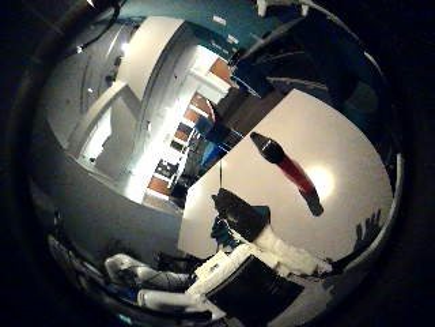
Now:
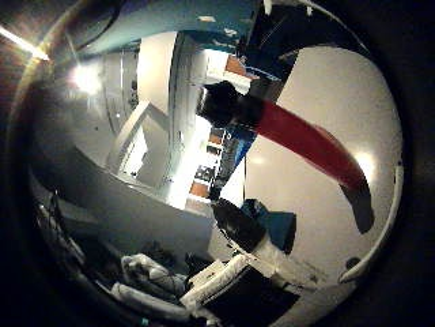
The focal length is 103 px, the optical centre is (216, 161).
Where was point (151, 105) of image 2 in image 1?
[127, 87]
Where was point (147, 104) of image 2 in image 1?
[123, 85]
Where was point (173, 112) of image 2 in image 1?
[147, 99]
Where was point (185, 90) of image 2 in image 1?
[166, 80]
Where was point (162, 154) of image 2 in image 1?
[126, 142]
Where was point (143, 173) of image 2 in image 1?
[102, 161]
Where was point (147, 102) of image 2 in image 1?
[124, 83]
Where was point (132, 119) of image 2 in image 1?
[104, 98]
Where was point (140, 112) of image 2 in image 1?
[114, 92]
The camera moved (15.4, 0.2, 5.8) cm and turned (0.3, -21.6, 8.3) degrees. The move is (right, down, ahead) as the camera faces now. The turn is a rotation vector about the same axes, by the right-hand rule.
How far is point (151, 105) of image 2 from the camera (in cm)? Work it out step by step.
Same point in image 1: (127, 87)
Lens distortion: too large to triangulate
Estimated depth ≈ 304.4 cm
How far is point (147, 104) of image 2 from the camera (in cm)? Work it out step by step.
Same point in image 1: (123, 85)
Lens distortion: too large to triangulate
Estimated depth ≈ 292.9 cm
